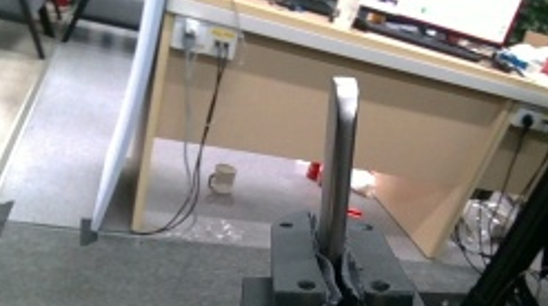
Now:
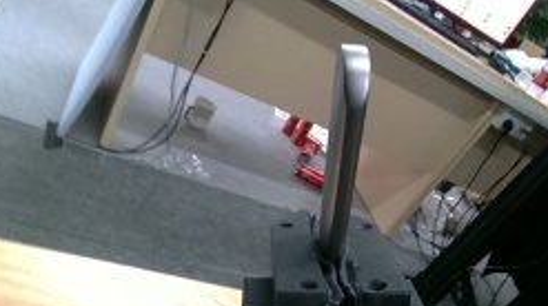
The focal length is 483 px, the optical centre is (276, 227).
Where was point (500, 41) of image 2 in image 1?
[498, 41]
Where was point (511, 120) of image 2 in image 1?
[530, 115]
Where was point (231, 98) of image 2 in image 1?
[249, 158]
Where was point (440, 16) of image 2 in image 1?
[432, 33]
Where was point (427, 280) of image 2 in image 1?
[479, 293]
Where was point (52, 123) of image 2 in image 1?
[86, 220]
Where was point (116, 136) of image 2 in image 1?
[146, 218]
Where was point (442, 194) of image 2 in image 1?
[481, 201]
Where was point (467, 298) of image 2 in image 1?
[527, 303]
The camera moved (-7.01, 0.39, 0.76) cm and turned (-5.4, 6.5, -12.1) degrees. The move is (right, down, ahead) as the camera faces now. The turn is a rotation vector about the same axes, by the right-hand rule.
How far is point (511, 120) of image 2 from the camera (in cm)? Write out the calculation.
Match in image 1: (530, 115)
Lens distortion: small
Without the rotation = (530, 115) rotated by (5.4, -6.5, 12.1) degrees = (490, 123)
Disparity in x = 490 - 511 = -21 px
Pixels from centre = 490 - 276 = 214 px
Depth = (focal length * move right - pixels from centre * move ahead) / disparity = (483 * (-7.01) - 214 * 0.76) / (-21) = (-3385.83 - 162.64) / (-21) = -3548.47 / (-21) = 169.0 cm
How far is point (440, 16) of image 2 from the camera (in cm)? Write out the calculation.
Match in image 1: (432, 33)
Lens distortion: small
Without the rotation = (432, 33) rotated by (5.4, -6.5, 12.1) degrees = (420, 18)
Disparity in x = 420 - 440 = -20 px
Pixels from centre = 420 - 276 = 144 px
Depth = (focal length * move right - pixels from centre * move ahead) / disparity = (483 * (-7.01) - 144 * 0.76) / (-20) = (-3385.83 - 109.44) / (-20) = -3495.27 / (-20) = 174.8 cm
